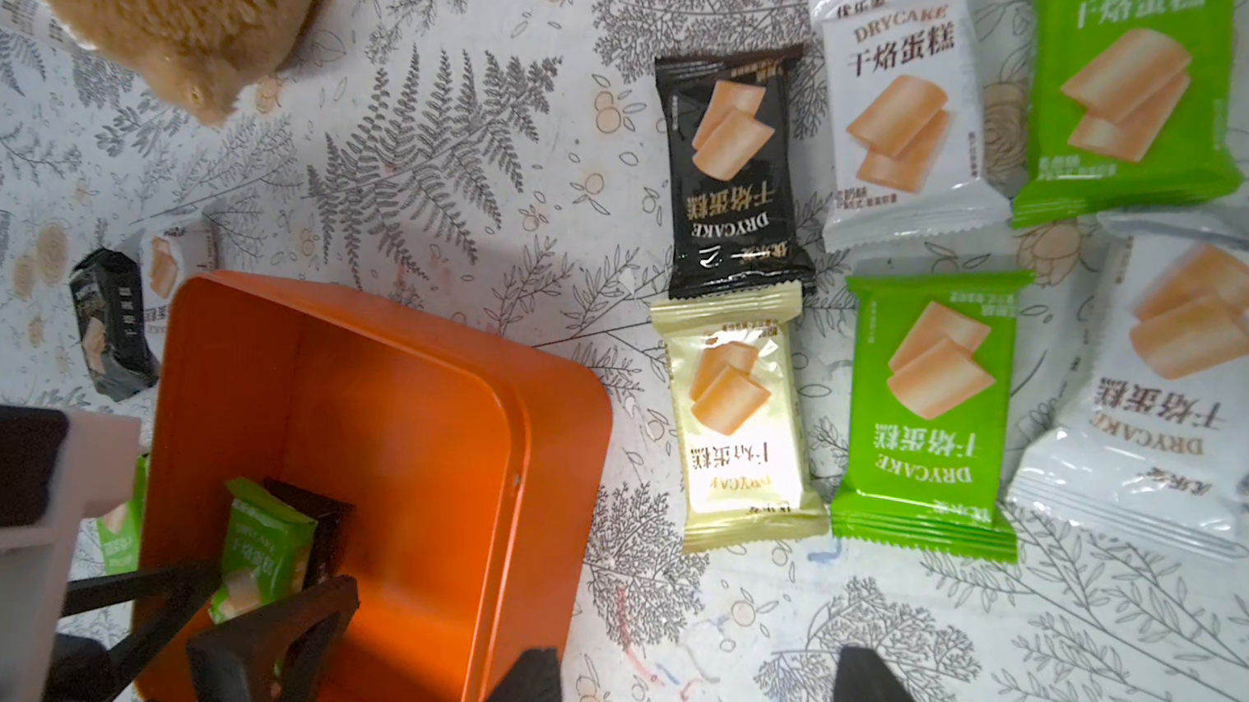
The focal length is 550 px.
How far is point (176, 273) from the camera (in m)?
0.30
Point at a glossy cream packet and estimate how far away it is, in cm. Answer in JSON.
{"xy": [734, 395], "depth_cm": 18.7}
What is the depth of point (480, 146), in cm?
24.5
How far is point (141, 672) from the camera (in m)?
0.23
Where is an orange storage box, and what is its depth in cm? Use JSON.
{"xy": [322, 389], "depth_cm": 28.0}
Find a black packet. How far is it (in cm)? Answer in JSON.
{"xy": [734, 217], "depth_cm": 18.8}
